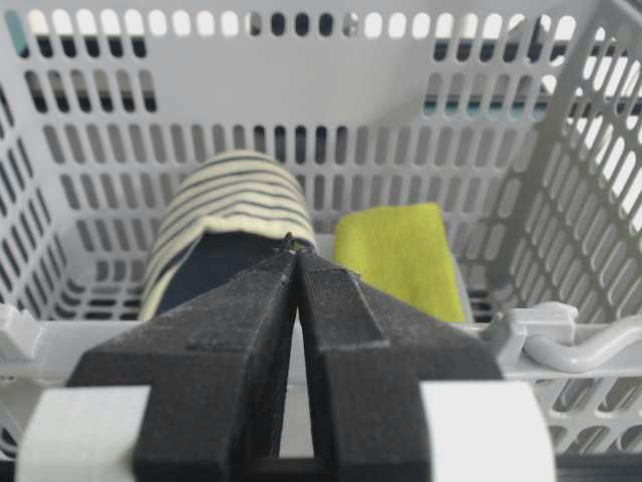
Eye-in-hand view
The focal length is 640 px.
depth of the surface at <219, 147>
0.517 m from the camera.
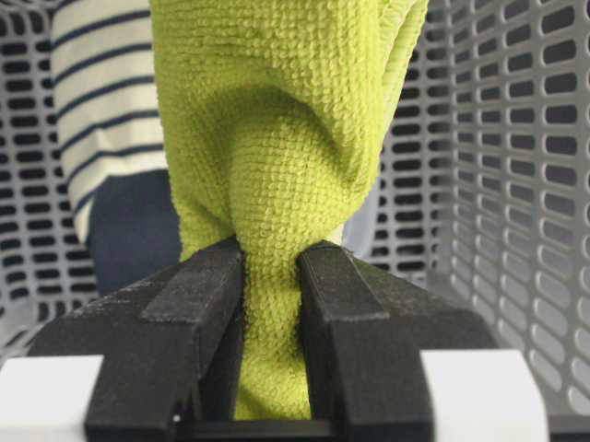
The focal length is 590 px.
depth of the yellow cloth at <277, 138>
0.133 m from the camera.
